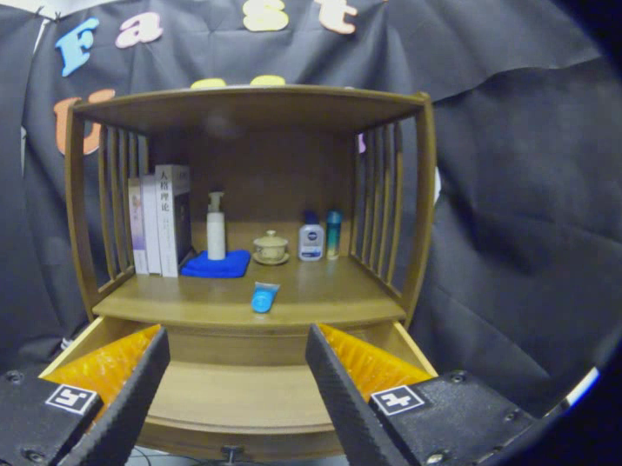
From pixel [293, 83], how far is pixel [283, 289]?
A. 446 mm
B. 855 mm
B.

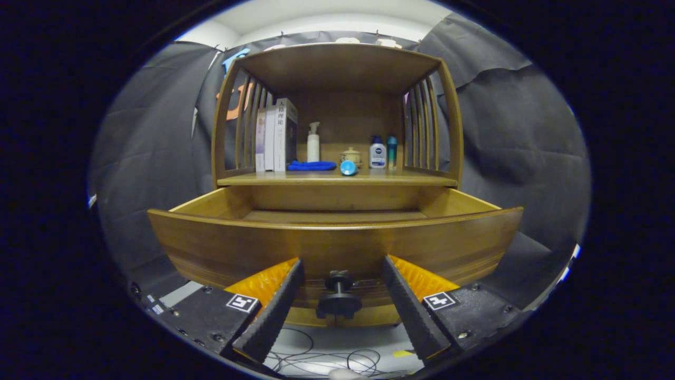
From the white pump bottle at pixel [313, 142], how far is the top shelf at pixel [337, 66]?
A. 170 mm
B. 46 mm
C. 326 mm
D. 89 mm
C.

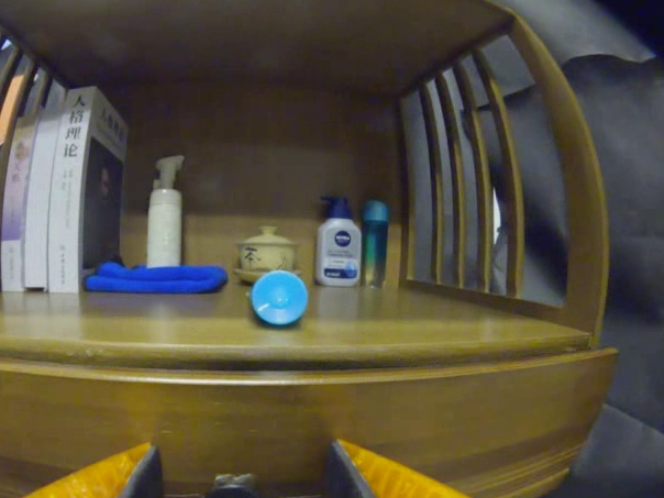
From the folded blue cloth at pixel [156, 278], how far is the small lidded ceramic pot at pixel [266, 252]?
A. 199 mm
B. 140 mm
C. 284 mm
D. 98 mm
B.

